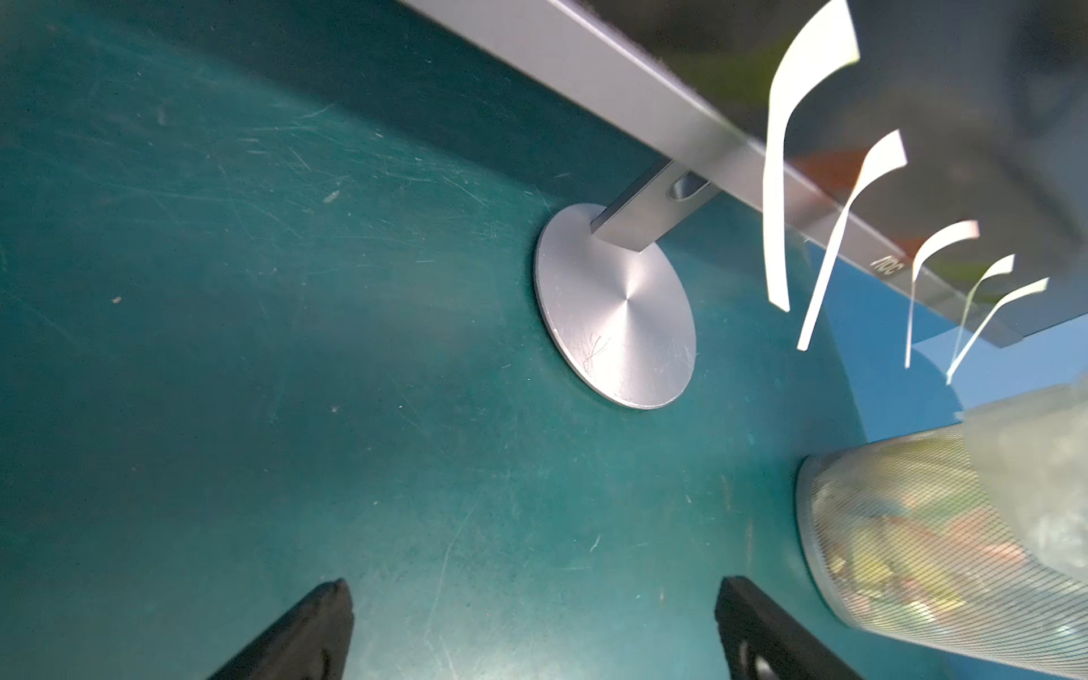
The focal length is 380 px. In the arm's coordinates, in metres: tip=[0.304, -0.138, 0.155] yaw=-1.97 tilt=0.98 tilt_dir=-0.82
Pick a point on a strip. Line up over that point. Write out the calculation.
Strip: at (885, 157)
Where the gripper would land: (402, 551)
Gap right in the image ≈ 0.101 m
Gap up in the image ≈ 0.125 m
Image right, in the arm's axes = (cos(yaw), sin(yaw)) = (cos(-1.97), sin(-1.97)) = (-0.389, -0.921)
Image up, in the arm's axes = (-sin(yaw), cos(yaw)) = (0.921, -0.389)
Move = gap right × image right + gap up × image up = 0.101 × (-0.389, -0.921) + 0.125 × (0.921, -0.389) = (0.076, -0.142) m
New position = tip + move = (0.304, -0.138) + (0.076, -0.142) = (0.380, -0.280) m
Distance to move = √(0.076² + (-0.142)²) = 0.161 m
Lined up to begin with (within 0.02 m)? 0.161 ≥ 0.02, so no
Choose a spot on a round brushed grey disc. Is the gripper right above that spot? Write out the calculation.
Round brushed grey disc: at (610, 291)
Where the gripper would land: (402, 551)
Gap right in the image ≈ 0.152 m
Gap up in the image ≈ 0.195 m
Image right, in the arm's axes = (cos(yaw), sin(yaw)) = (cos(-1.97), sin(-1.97)) = (-0.389, -0.921)
Image up, in the arm's axes = (-sin(yaw), cos(yaw)) = (0.921, -0.389)
Move = gap right × image right + gap up × image up = 0.152 × (-0.389, -0.921) + 0.195 × (0.921, -0.389) = (0.120, -0.216) m
New position = tip + move = (0.304, -0.138) + (0.120, -0.216) = (0.424, -0.354) m
Distance to move = √(0.120² + (-0.216)²) = 0.247 m
Lined up (within 0.02 m)? 0.247 ≥ 0.02, so no
